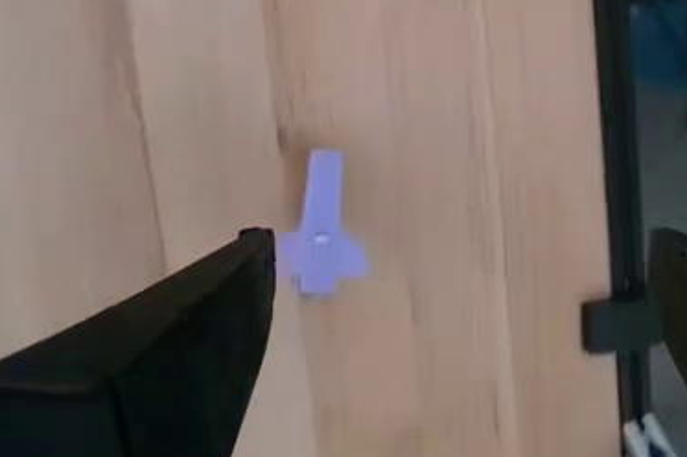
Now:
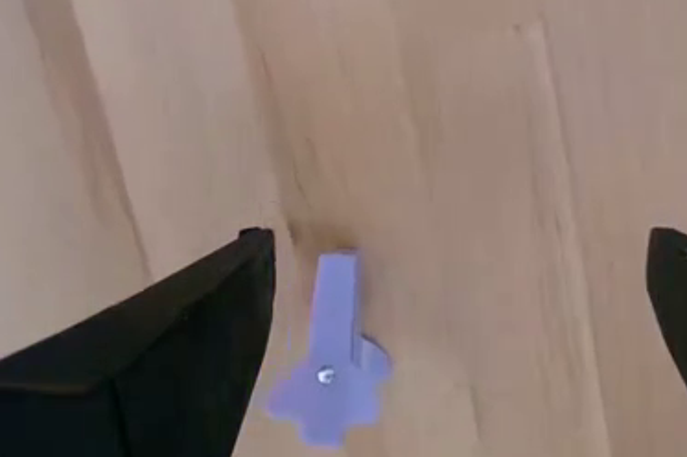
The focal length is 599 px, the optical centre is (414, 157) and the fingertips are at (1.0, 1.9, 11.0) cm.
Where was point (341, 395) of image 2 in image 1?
[334, 255]
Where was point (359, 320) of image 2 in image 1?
[344, 205]
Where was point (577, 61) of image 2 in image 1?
[503, 33]
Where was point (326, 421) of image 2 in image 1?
[324, 273]
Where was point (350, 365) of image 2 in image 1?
[341, 234]
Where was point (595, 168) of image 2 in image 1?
[512, 120]
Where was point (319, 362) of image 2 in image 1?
[316, 230]
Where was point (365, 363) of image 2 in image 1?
[349, 237]
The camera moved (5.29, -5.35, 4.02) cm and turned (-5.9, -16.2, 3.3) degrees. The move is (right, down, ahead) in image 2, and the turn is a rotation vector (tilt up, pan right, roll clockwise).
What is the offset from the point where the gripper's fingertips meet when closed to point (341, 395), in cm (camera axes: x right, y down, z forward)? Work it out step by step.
In image 1: (334, 255)
Lens distortion: small
Without the rotation = (334, 255) rotated by (5.9, 16.2, -3.3) degrees = (508, 192)
Shift in y = 192 - 395 = -203 px
Pixels from centre = 192 - 157 = 35 px
Depth = (focal length × move down - pixels from centre × move ahead) / shift = (599 × (-5.35) - 35 × 4.02) / (-203) = (-3204.65 - 140.7) / (-203) = -3345.35 / (-203) = 16.5 cm
Right of the camera = (x - centre x) × depth / focal length = (341 - 414) × 16.5 / 599 = -2.0 cm
Down from the camera = (y - centre y) × depth / focal length = (395 - 157) × 16.5 / 599 = 6.6 cm
Offset = (right, down, depth) - fingertips = (-2.0, 6.6, 16.5) - (1.0, 1.9, 11.0) = (-3.0, 4.7, 5.5) cm
Between the fingers? no
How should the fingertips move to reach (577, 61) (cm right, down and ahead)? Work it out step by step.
In image 1: (503, 33)
Lens distortion: small
Without the rotation = (503, 33) rotated by (5.9, 16.2, -3.3) degrees = (684, -58)
Shift in y = -58 - 61 = -119 px
Pixels from centre = -58 - 157 = -215 px
Depth = (focal length × move down - pixels from centre × move ahead) / shift = (599 × (-5.35) - (-215) × 4.02) / (-119) = (-3204.65 - (-864.3)) / (-119) = -2340.35 / (-119) = 19.7 cm
Right of the camera = (x - centre x) × depth / focal length = (577 - 414) × 19.7 / 599 = 5.4 cm
Down from the camera = (y - centre y) × depth / focal length = (61 - 157) × 19.7 / 599 = -3.2 cm
Offset = (right, down, depth) - fingertips = (5.4, -3.2, 19.7) - (1.0, 1.9, 11.0) = (4.4, -5.1, 8.7) cm
Between the fingers? no
